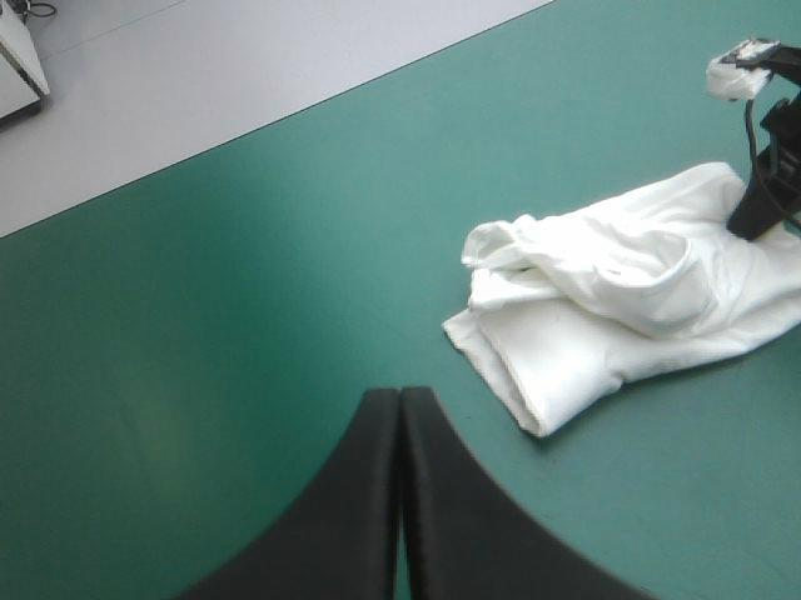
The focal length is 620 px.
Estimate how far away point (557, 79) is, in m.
0.644
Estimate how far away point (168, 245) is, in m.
0.616
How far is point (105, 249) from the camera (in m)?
0.627
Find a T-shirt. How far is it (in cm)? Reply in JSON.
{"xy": [626, 294], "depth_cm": 46.0}
